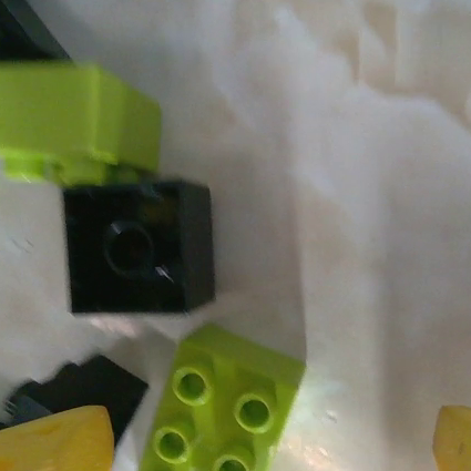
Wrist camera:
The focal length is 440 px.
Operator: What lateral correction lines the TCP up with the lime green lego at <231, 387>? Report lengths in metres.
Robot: left by 0.010 m
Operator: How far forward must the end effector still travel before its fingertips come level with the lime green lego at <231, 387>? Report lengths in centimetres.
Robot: approximately 1.2 cm
